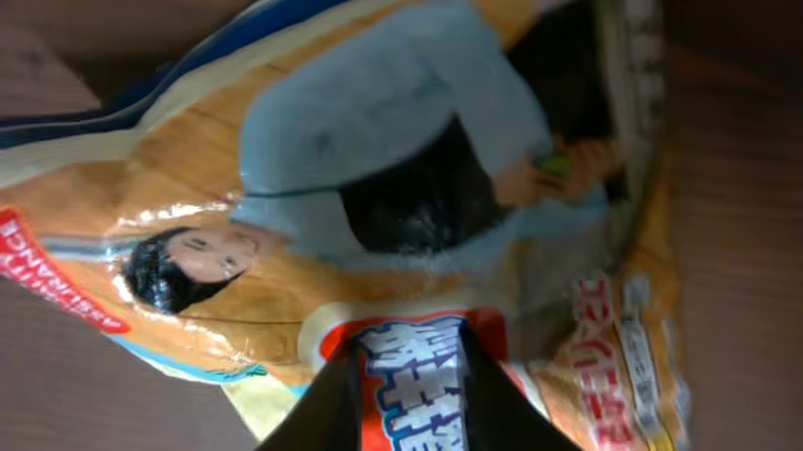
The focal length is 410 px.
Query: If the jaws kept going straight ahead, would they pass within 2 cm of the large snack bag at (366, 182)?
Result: No.
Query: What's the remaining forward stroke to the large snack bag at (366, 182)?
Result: Approximately 8 mm.
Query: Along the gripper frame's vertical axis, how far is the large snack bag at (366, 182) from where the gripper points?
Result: Up: 44 mm.
